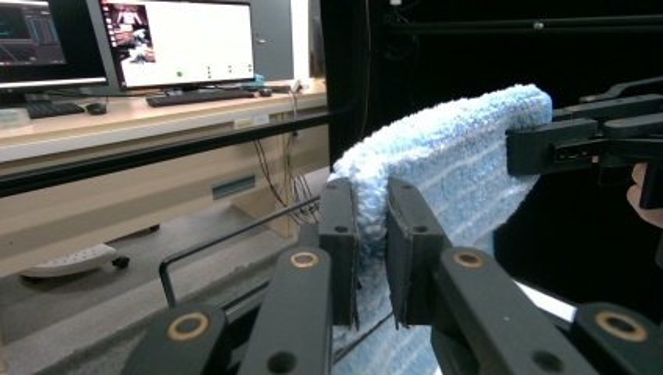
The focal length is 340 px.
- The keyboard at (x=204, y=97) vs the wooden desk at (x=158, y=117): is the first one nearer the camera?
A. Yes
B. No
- B
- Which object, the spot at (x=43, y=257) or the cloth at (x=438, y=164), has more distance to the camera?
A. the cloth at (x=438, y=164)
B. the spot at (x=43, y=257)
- B
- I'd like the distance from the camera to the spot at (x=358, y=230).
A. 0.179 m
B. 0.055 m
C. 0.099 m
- C
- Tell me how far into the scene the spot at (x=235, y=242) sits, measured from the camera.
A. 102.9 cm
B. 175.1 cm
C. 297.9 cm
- B
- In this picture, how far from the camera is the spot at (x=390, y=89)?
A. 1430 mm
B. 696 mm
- A
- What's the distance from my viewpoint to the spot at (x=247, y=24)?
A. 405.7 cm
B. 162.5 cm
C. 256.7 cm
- B
